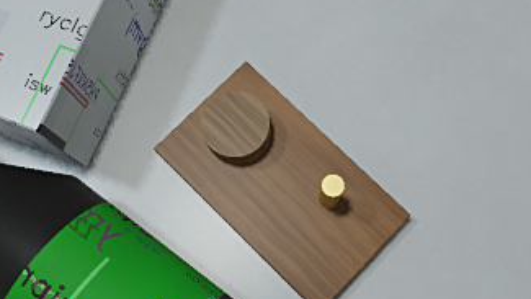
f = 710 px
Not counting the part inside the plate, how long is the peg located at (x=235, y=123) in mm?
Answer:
16 mm
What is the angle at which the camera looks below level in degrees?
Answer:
77 deg
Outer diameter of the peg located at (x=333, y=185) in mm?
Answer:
9 mm
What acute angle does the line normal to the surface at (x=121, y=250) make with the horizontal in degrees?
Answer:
46 deg
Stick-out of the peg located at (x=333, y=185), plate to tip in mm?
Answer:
34 mm
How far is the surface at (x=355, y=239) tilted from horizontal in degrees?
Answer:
0 deg
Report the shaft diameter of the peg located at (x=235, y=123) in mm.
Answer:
29 mm
